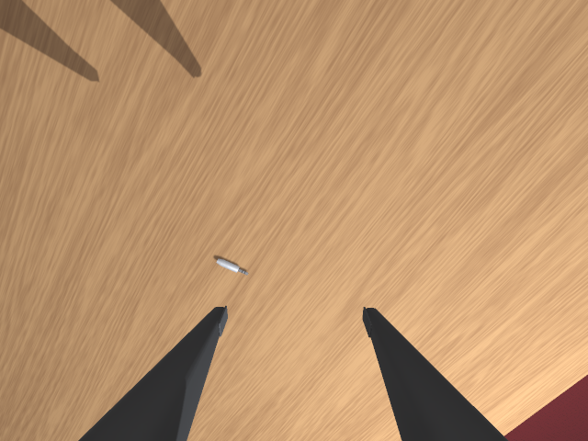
A straight line from the point at column 451, row 256 to the plug at column 230, row 265 would be 288 millimeters long.
A straight line from the point at column 72, row 18 to the point at column 5, row 275 would be 307 millimeters long.
A straight line from the point at column 11, row 204 to the point at column 48, row 334 would be 188 millimeters long.
A straight line from the point at column 30, row 234 to the point at column 97, row 227 would be 79 millimeters long.
From the look of it, the plug at column 230, row 265 is 331 millimeters from the camera.
